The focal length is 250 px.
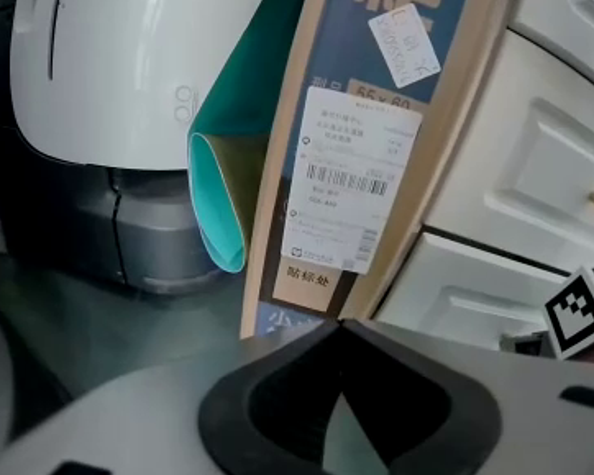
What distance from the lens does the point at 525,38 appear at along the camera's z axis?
122 millimetres

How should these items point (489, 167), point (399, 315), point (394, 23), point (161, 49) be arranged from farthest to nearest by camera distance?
point (399, 315)
point (161, 49)
point (489, 167)
point (394, 23)

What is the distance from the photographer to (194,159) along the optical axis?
25.4 cm

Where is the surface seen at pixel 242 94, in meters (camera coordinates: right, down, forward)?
(-0.069, -0.166, 0.263)

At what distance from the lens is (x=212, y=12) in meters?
0.227

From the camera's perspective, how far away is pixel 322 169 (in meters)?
0.222

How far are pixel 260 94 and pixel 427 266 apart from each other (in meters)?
0.309

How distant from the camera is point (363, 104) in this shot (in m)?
0.182

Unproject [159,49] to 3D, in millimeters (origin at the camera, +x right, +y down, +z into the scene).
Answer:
(-171, -213, 231)

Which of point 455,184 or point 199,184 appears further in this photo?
point 199,184

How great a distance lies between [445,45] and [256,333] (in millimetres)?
431

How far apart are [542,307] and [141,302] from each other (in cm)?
65.2

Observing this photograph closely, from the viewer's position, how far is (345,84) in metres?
0.177

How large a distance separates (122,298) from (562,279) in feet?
2.297

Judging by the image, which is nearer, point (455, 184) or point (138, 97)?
point (455, 184)

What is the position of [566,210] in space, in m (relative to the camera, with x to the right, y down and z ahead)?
(0.311, -0.021, 0.188)

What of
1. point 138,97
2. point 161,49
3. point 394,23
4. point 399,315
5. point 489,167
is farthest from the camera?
point 399,315

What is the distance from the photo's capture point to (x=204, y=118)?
24.1cm

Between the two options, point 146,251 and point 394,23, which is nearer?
point 394,23

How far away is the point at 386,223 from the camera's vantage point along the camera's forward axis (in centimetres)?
23.8

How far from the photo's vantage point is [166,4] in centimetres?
20.1

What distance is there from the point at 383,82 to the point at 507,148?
0.477 ft

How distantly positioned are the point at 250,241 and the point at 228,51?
244mm
